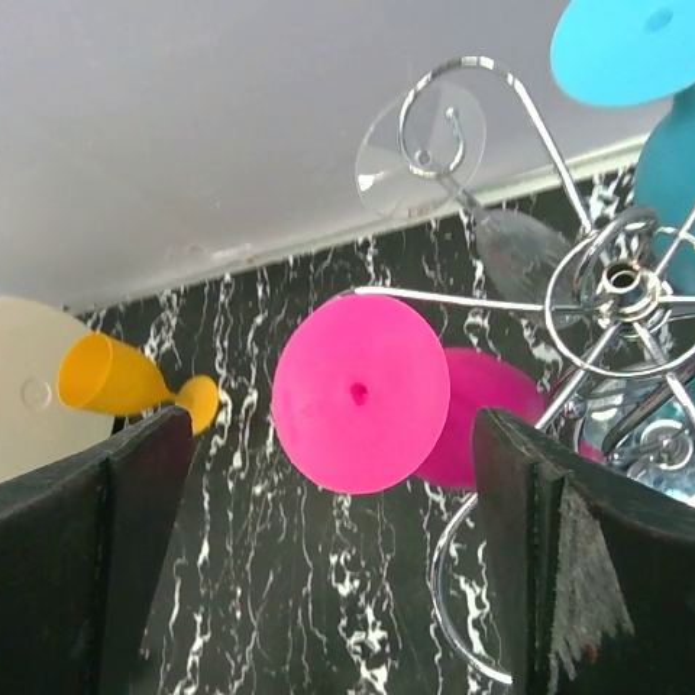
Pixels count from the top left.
Query: Horizontally, relative to the blue disc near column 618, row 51, is the pink cup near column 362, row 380 left or right in the picture?
Result: left
Query: Which vertical direction in the frame gets the blue disc over to the pink cup?
Result: down
